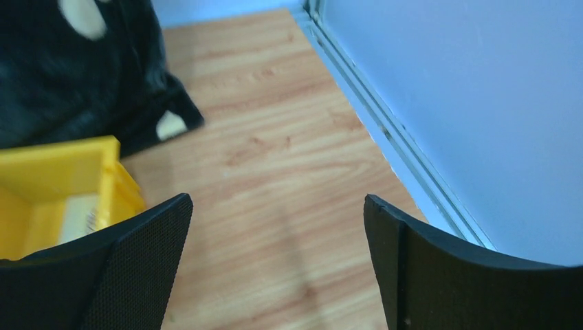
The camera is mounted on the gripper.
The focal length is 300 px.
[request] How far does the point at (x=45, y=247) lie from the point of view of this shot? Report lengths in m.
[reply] 0.272 meters
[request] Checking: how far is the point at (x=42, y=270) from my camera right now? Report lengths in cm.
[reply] 6.0 centimeters
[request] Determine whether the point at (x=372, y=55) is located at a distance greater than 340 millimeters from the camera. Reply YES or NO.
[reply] YES
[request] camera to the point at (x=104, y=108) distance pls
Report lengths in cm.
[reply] 29.3 centimeters
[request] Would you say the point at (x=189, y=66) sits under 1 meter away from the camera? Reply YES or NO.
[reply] YES
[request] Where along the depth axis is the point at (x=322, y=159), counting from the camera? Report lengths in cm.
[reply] 35.0 centimeters
